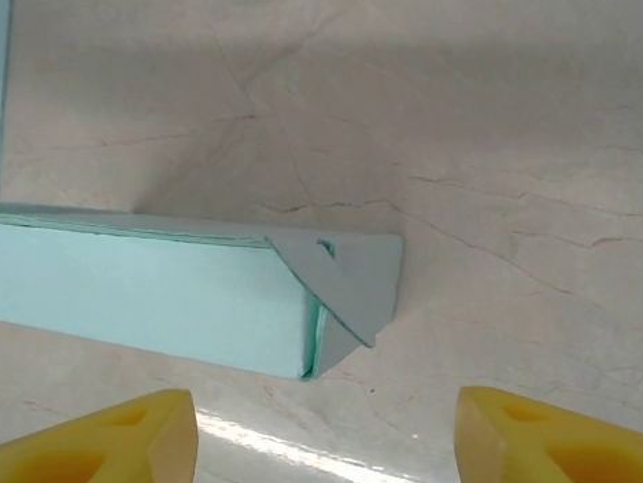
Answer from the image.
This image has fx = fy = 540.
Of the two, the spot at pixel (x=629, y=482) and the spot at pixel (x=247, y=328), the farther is the spot at pixel (x=247, y=328).
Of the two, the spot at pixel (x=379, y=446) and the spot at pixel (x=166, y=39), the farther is the spot at pixel (x=166, y=39).
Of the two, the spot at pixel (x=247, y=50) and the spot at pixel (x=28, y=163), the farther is the spot at pixel (x=28, y=163).
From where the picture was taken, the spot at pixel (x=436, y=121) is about 24.5 centimetres away.
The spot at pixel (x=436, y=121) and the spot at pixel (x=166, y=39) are 16.0 centimetres apart.
